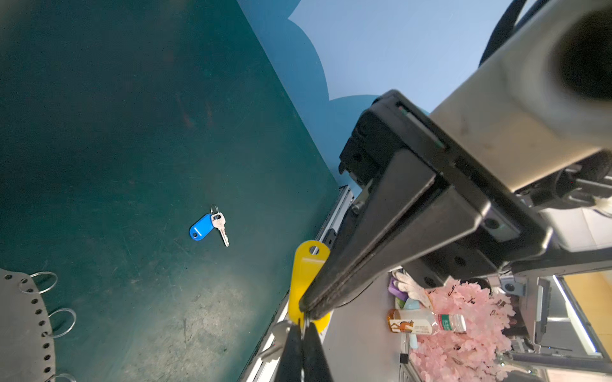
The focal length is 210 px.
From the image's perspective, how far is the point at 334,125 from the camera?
643 millimetres

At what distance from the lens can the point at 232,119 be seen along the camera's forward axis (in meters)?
0.42

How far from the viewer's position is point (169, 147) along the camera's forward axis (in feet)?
1.03

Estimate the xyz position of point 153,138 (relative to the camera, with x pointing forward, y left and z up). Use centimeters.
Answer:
(30.1, 20.7, 9.7)

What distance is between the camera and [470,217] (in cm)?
9.0

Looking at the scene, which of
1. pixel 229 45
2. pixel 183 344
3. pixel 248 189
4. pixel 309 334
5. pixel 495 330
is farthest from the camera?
pixel 495 330

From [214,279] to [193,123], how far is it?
0.24m

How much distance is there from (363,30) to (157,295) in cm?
64.2

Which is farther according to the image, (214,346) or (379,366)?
(379,366)

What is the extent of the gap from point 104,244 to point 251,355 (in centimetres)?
24.7

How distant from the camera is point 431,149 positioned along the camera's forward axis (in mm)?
99

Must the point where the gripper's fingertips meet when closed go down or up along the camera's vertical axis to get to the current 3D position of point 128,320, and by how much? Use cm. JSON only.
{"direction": "down", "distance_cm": 5.9}

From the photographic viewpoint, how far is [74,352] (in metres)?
0.20

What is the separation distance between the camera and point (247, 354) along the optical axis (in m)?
0.33

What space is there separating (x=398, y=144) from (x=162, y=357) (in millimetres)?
318

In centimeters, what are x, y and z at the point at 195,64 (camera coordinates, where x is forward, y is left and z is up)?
(38.5, 18.9, 24.9)

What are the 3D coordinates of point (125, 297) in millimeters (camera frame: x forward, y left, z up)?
(238, 196, -87)

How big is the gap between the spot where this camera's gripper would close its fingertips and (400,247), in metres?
0.06

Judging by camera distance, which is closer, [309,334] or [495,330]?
[309,334]

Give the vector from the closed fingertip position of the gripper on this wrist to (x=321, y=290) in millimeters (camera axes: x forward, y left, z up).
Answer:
(9, -11, 16)

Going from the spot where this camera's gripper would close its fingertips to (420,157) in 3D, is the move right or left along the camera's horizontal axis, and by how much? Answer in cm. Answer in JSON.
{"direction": "right", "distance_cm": 5.6}

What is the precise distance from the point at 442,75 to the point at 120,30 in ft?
2.01

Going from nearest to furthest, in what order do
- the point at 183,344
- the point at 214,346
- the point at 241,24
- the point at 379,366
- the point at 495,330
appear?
the point at 183,344 < the point at 214,346 < the point at 241,24 < the point at 379,366 < the point at 495,330

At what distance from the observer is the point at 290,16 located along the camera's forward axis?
54.4 centimetres

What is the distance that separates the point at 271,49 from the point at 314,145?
0.858 ft

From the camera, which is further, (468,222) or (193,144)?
(193,144)

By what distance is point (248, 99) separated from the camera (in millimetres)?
468
